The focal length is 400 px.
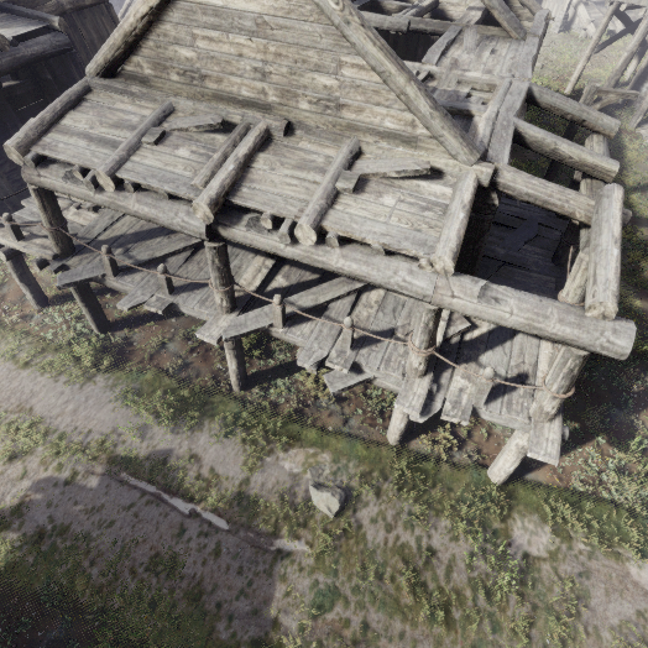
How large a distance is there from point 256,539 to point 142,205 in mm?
7062

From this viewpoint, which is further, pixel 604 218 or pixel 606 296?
pixel 604 218

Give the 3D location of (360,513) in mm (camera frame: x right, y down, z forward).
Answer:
(811, 4114, 8627)

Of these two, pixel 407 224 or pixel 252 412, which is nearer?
pixel 407 224

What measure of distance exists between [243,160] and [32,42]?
1072 centimetres

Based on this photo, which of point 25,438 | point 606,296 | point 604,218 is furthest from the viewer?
point 25,438

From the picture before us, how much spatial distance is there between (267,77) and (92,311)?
7845 millimetres

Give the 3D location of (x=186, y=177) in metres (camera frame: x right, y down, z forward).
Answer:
(-2.51, -2.69, 7.31)

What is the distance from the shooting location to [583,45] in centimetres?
2640

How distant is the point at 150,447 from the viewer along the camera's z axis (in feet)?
31.6

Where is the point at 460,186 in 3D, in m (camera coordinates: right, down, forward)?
(2.40, -2.41, 6.77)

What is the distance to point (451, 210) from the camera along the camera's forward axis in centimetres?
649

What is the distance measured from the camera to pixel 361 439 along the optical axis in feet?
32.0

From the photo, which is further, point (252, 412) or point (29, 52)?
point (29, 52)

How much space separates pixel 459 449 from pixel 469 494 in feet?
3.75

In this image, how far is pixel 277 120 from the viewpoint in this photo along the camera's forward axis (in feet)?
25.1

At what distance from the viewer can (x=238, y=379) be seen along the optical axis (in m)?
10.3

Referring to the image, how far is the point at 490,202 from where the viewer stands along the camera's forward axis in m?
7.24

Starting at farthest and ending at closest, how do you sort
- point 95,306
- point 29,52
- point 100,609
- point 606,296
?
point 29,52
point 95,306
point 100,609
point 606,296

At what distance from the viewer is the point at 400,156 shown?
724cm

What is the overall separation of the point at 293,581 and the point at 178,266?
727 centimetres

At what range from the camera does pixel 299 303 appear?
344 inches

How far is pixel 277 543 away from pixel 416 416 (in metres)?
4.02
